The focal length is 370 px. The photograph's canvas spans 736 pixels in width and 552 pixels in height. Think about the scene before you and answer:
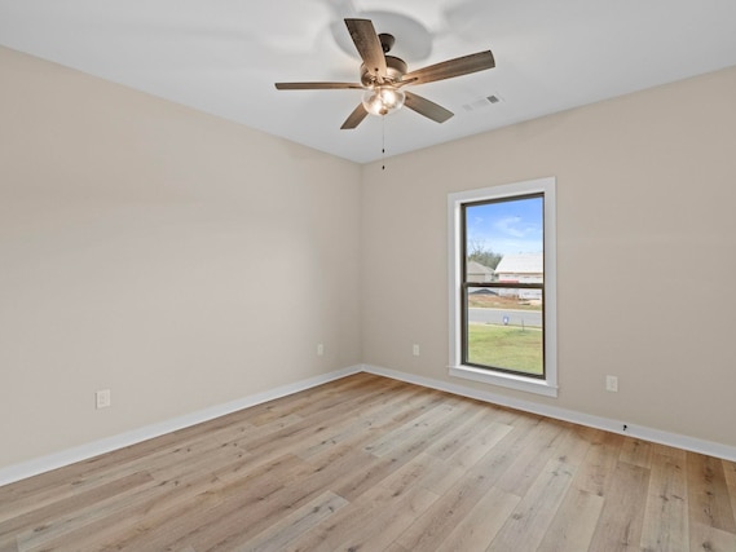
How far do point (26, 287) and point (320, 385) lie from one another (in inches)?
108

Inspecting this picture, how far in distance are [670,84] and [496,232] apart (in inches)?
69.8

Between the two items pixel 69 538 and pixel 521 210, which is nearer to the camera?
pixel 69 538

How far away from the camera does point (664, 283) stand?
2785 mm

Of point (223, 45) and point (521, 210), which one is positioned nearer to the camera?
point (223, 45)

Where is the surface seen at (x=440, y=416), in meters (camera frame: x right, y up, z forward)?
(0.67, -1.29, 3.38)

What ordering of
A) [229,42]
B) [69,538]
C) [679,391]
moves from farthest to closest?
[679,391] → [229,42] → [69,538]

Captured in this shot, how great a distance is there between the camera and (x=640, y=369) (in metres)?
2.89

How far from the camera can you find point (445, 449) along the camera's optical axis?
9.15ft

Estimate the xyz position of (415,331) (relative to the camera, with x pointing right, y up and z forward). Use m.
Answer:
(0.57, -0.66, 4.35)

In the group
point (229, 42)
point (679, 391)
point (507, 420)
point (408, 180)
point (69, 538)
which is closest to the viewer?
point (69, 538)

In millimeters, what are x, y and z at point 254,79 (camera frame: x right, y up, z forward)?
(-844, 1463, 2752)

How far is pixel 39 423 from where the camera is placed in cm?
248

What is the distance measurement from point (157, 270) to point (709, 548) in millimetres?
3852

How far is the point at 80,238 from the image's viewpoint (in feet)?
8.70

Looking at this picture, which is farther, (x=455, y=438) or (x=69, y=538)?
(x=455, y=438)

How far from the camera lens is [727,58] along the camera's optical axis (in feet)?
8.02

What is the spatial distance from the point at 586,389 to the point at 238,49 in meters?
3.73

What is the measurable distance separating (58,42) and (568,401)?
4.61 m

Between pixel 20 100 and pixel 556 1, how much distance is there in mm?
3314

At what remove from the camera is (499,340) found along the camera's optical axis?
3977mm

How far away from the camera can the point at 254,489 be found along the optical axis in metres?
2.31

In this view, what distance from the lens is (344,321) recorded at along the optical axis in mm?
4675
